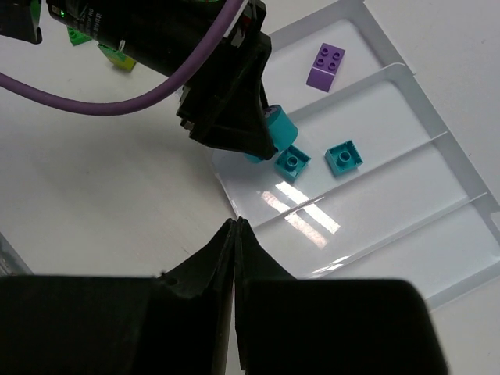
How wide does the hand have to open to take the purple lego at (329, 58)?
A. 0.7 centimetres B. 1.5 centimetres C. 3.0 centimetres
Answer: C
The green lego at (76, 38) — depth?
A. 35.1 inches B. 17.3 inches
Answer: B
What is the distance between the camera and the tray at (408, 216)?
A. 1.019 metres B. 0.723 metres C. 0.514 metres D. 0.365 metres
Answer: D
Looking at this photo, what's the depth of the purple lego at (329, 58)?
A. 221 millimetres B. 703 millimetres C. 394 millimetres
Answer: C
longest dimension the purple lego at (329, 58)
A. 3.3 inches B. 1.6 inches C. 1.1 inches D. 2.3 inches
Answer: D
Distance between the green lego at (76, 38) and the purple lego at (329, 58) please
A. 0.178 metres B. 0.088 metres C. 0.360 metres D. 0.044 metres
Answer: C
